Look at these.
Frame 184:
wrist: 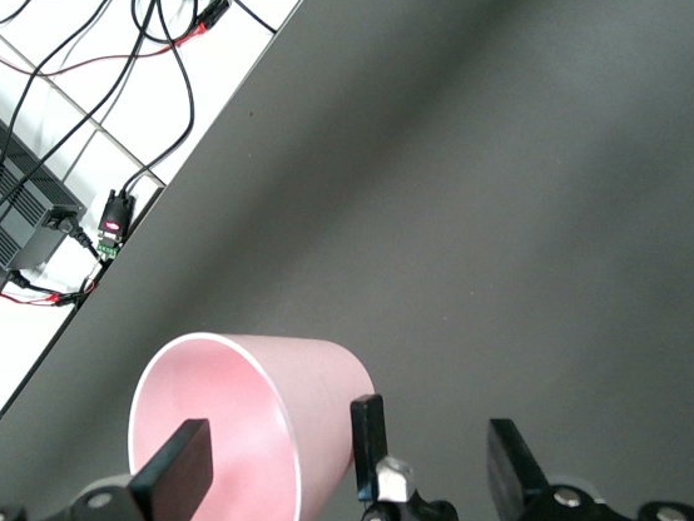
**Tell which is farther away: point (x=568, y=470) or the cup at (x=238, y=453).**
Looks like point (x=568, y=470).

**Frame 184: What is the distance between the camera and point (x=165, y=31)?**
Its depth is about 24.4 inches.

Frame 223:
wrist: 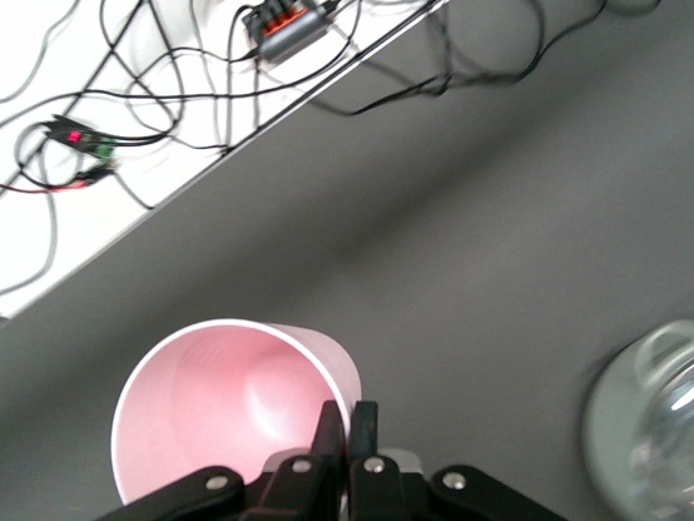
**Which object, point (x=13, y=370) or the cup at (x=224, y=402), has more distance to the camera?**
Farther: point (x=13, y=370)

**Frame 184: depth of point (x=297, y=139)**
Roughly 23.1 inches from the viewpoint.

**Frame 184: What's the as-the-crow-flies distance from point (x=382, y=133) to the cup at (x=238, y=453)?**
About 16.3 inches.

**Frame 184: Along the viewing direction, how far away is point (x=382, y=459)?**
Somewhere near 8.2 inches.

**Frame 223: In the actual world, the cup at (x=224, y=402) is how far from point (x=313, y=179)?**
The distance is about 16.2 inches.

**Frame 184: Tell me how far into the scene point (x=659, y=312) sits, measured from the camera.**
It's about 19.8 inches away.

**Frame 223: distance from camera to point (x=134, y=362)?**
Its depth is about 24.3 inches.

